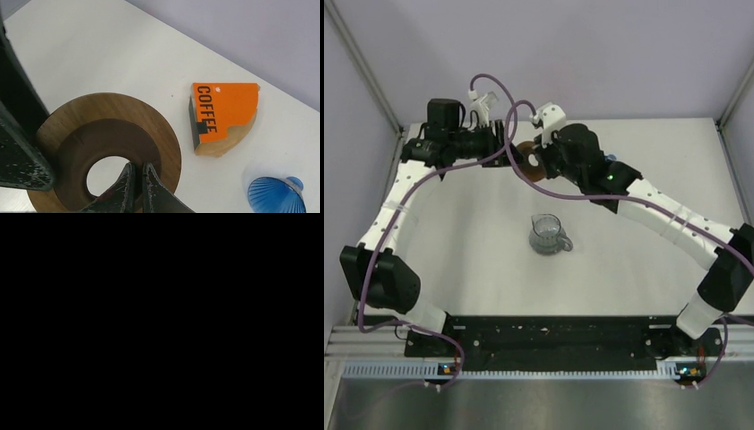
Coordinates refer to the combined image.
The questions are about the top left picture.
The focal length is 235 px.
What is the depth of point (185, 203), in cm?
42.1
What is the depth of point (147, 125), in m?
0.144
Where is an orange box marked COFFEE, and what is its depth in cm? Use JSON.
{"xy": [221, 113], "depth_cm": 42.6}
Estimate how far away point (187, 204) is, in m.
0.421
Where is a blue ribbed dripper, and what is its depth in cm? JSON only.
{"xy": [277, 197], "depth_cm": 42.1}
